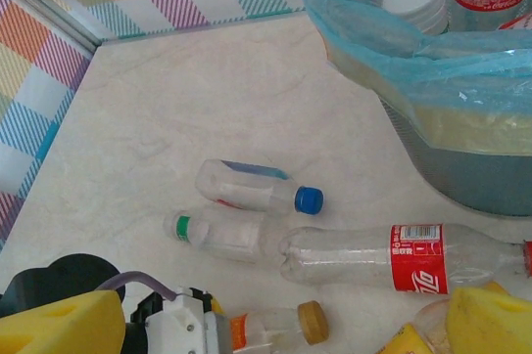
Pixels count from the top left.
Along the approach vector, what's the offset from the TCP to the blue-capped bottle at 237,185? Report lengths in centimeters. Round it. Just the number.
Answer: 34
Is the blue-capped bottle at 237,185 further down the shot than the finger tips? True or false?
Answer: false
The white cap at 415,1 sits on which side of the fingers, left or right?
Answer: right
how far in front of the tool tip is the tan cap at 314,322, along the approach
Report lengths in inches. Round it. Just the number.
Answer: 8
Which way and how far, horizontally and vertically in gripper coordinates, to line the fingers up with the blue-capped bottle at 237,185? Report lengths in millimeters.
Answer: left 52, then down 156
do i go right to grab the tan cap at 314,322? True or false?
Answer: true
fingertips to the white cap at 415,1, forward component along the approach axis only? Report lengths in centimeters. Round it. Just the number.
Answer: 20
